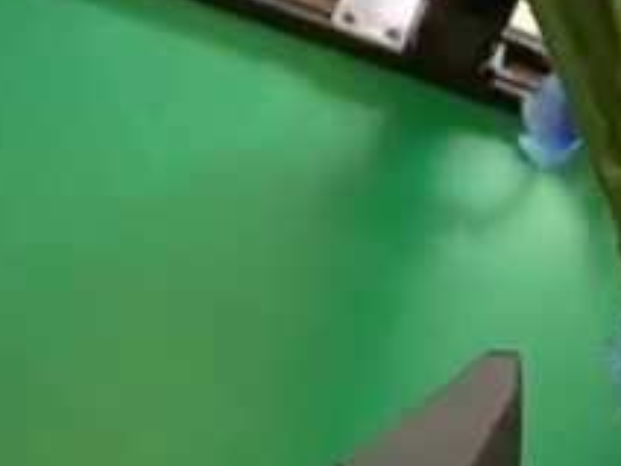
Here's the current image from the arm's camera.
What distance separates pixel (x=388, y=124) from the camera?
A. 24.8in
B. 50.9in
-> A
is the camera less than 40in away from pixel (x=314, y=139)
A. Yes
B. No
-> A
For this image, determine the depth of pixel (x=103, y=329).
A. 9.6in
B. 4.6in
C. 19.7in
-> C
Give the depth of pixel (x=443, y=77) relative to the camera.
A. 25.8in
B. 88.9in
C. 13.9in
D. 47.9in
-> A
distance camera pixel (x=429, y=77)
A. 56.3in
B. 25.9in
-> B
